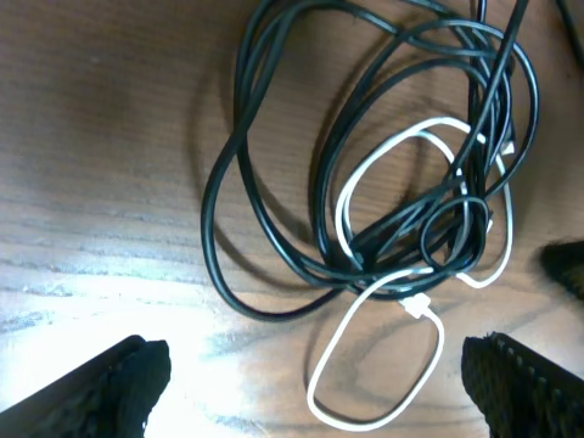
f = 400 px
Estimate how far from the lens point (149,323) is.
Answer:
Around 17.6 cm.
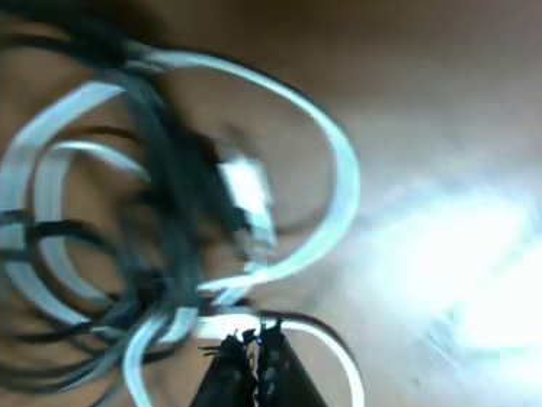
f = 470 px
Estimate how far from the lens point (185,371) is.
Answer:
Around 20.2 cm.
